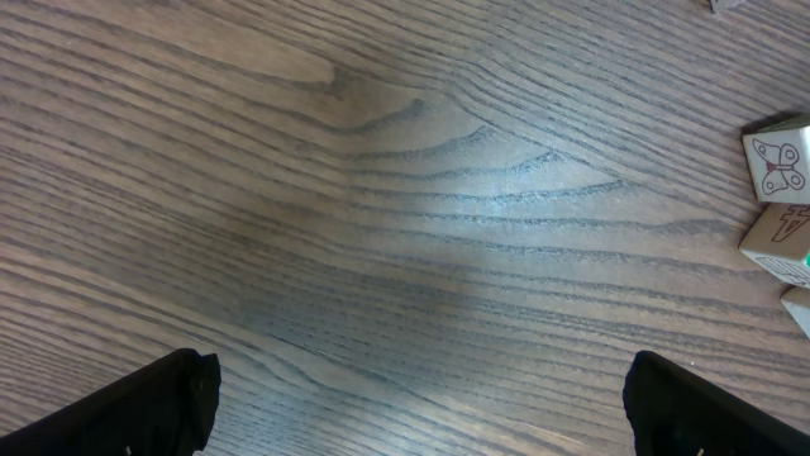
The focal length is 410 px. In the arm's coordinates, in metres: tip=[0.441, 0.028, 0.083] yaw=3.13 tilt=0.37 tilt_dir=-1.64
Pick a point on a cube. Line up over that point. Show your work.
Cube: pixel (777, 146)
Going straight down, the gripper lands at: (399, 287)
Gap right in the image ≈ 0.149 m
Gap up in the image ≈ 0.063 m
Image right, in the arm's axes = (cos(yaw), sin(yaw)) = (cos(3.13), sin(3.13)) = (-1.000, 0.012)
Image up, in the arm's axes = (-sin(yaw), cos(yaw)) = (-0.012, -1.000)
Move = gap right × image right + gap up × image up = 0.149 × (-1.000, 0.012) + 0.063 × (-0.012, -1.000) = (-0.150, -0.061) m
Target = tip + move = (0.441, 0.028) + (-0.150, -0.061) = (0.291, -0.033) m
Length of the move = √((-0.150)² + (-0.061)²) = 0.162 m
Lined up before moving (within 0.02 m)? 0.162 ≥ 0.02, so no
